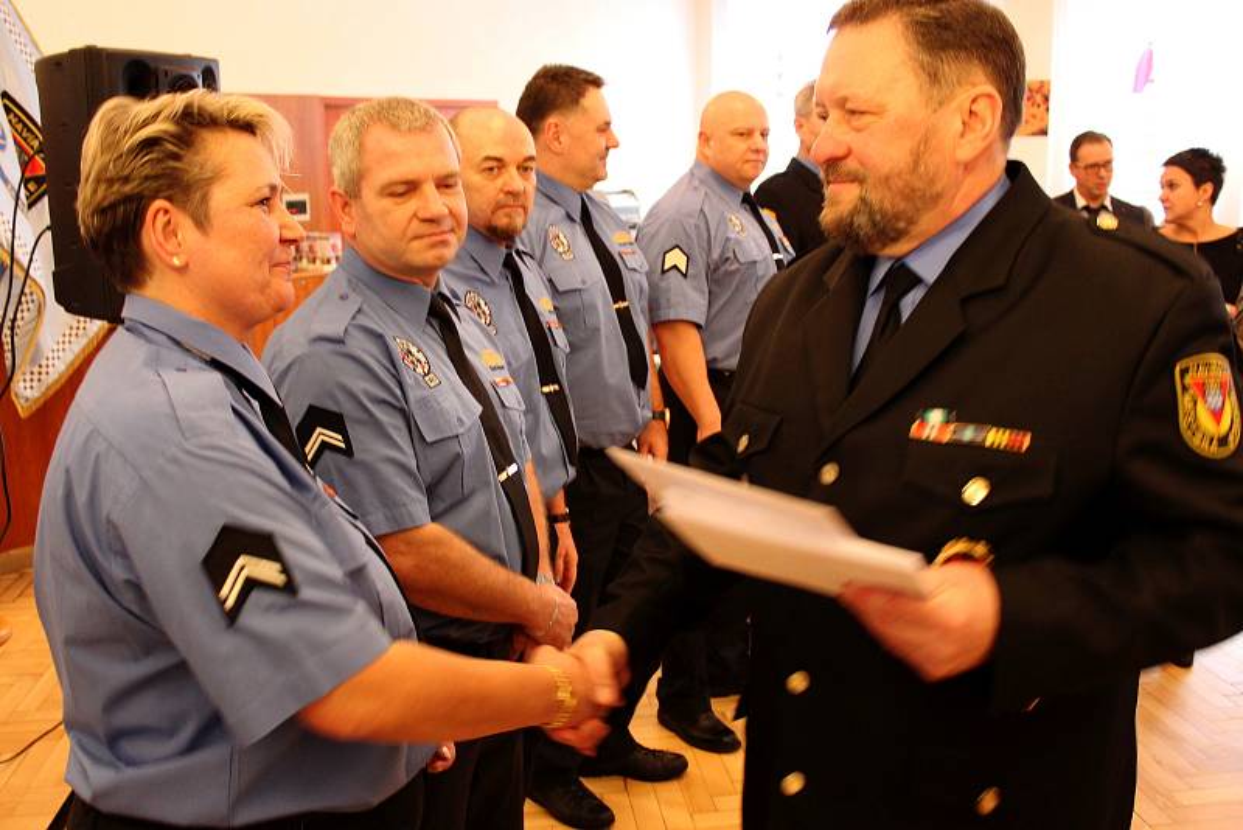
(1) Find the depth of the light blue uniform shirt at pixel (404, 417). Give it in meters.
Solution: About 2.05 meters
(2) Does the black trousers at pixel (597, 564) appear deeper in the image than the white envelope? Yes or no?
Solution: Yes
(3) Could you work out the distance between the blue uniform sleeve at pixel (243, 569) and the light blue uniform shirt at pixel (404, 417)? Give it in meters.
Solution: About 0.56 meters
(4) How far into the scene is the blue uniform sleeve at pixel (243, 569), counting from the camera? Give it in meters.
Solution: About 1.50 meters
(5) Need depth of the uniform badge at pixel (244, 568) from the camera. Give it in meters.
Solution: About 1.50 meters
(6) Camera distance of the spot at pixel (247, 608)? Give it in meters.
Solution: About 1.50 meters
